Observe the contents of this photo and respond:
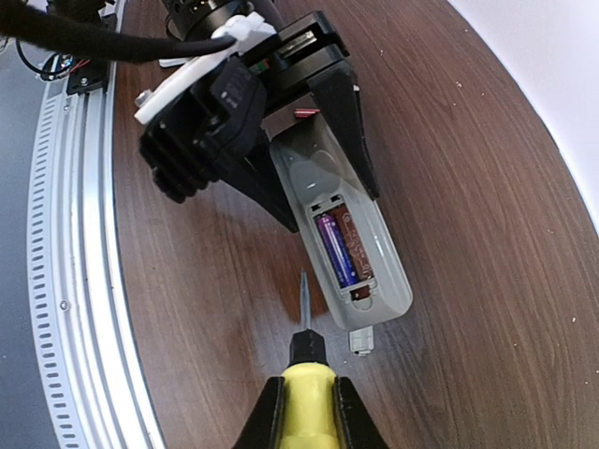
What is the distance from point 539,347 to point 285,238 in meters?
0.358

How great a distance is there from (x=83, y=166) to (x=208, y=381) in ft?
0.947

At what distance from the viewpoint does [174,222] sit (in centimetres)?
31.6

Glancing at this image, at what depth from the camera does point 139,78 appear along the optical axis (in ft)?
1.244

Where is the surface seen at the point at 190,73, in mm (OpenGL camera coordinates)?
(-34, 44, -84)

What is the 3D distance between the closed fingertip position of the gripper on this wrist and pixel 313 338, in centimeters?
1.9

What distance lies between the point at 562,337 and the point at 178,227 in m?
0.519

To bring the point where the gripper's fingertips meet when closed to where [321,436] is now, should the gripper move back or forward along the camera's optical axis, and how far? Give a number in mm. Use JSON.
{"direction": "back", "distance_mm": 32}

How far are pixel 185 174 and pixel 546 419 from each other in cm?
49.0

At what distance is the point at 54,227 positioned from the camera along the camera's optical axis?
11.45 inches

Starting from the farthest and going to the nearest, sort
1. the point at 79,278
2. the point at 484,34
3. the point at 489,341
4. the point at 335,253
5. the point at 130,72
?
the point at 484,34 → the point at 130,72 → the point at 489,341 → the point at 79,278 → the point at 335,253

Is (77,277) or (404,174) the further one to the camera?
(404,174)

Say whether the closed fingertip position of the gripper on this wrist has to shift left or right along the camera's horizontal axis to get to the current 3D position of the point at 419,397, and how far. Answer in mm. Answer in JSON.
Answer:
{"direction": "right", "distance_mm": 119}

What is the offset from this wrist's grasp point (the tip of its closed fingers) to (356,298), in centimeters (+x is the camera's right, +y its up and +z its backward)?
(2.8, 1.1, -8.3)

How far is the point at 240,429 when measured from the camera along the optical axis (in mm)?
253

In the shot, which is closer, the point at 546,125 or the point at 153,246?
the point at 153,246

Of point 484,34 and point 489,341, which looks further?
point 484,34

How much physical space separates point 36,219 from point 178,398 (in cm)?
27.0

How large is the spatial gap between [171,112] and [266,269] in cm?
24.5

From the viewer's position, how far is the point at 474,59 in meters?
0.492

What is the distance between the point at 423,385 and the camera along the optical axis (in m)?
0.286

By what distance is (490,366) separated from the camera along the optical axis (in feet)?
0.986

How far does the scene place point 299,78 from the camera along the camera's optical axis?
5.32 inches

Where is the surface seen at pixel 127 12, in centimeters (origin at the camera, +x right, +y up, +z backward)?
(-32.6, 38.8, -43.5)

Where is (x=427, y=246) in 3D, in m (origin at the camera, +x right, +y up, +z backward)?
(0.140, -0.027, -0.342)

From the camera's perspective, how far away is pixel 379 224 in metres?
0.174

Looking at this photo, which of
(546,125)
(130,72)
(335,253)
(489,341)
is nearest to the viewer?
(335,253)
